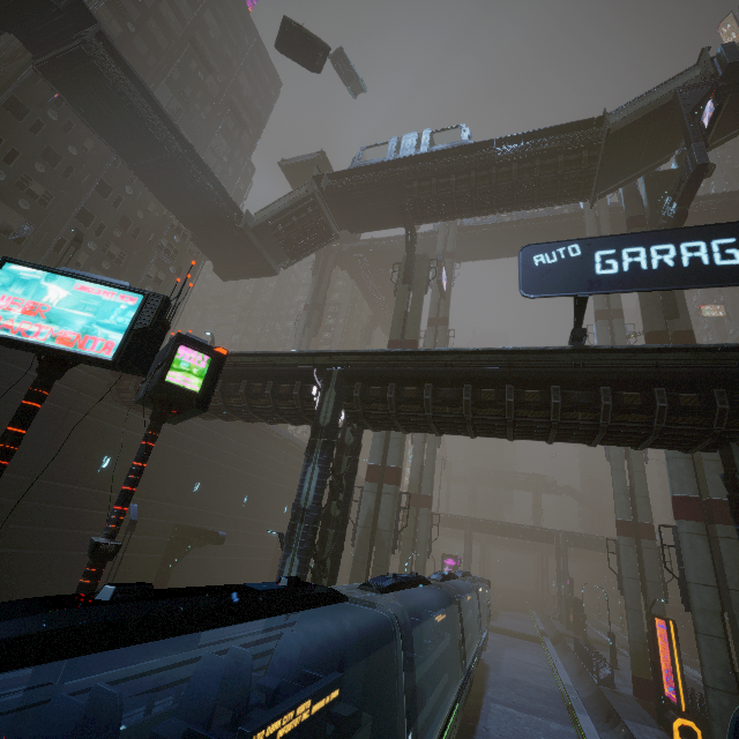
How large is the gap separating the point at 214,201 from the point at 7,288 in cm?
2406

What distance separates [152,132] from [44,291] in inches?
881

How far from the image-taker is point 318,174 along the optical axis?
28.1 m

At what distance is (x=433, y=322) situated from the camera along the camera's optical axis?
38844 mm

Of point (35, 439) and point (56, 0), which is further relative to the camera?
point (56, 0)

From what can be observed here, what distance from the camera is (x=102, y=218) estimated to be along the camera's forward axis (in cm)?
2823

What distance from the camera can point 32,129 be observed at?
24.3 metres

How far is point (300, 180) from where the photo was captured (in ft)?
137

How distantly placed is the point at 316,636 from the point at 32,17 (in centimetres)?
3063

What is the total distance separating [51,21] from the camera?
19.0 metres

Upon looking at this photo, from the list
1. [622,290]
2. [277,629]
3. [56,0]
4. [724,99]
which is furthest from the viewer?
[724,99]

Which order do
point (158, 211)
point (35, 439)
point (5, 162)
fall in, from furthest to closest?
point (158, 211)
point (5, 162)
point (35, 439)

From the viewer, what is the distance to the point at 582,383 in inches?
450

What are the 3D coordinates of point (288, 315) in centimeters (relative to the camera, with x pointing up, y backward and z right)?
(1079, -7425, -1636)

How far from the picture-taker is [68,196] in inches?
1070

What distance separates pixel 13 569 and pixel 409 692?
1675 cm

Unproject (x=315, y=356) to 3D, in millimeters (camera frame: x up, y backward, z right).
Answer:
(524, -14586, -2120)

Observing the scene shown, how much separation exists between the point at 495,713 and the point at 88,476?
79.7 feet

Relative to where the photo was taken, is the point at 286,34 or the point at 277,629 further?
the point at 286,34

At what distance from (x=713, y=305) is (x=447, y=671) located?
76251 mm

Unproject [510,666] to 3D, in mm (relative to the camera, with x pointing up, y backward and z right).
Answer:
(-23349, -29016, 11108)

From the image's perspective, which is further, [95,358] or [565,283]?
[565,283]

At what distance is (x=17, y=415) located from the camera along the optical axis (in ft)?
19.9
